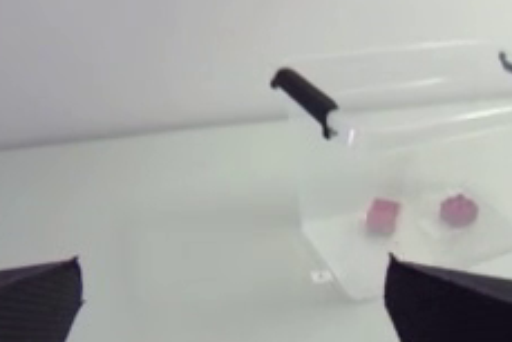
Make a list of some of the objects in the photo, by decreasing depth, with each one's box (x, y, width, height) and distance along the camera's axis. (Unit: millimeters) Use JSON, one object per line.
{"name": "pink round object", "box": [440, 194, 38, 34], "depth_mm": 409}
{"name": "pink cube", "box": [364, 197, 36, 40], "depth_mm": 379}

